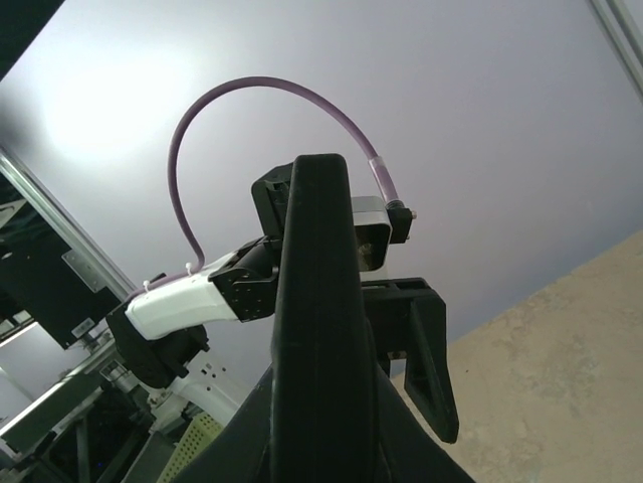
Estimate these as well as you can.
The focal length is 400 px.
Q: Is it the case that point <613, 374> lies farther from the camera than point <278, 171>?
A: Yes
Q: Tell me the distance from the camera to point <520, 340>.
A: About 0.655 m
Q: How far are point <519, 315> and point <520, 340> from each other?
A: About 0.067 m
Q: camera to point <519, 315> distance pls
A: About 0.709 m
